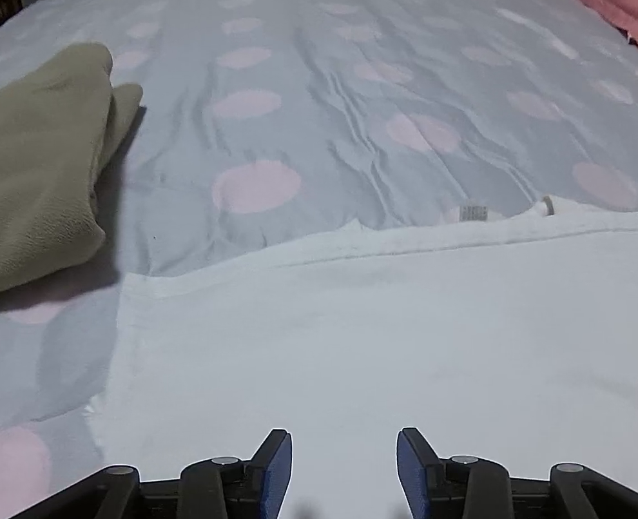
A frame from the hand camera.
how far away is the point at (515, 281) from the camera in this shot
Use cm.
That's 30.1 cm.
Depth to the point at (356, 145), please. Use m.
About 0.423 m.
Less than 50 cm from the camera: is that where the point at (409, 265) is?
yep
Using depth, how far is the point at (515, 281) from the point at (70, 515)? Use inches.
Around 11.5 in, point to point.
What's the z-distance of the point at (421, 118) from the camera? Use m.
It's 0.463 m away.
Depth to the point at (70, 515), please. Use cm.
It's roughly 7.5 cm from the lens.
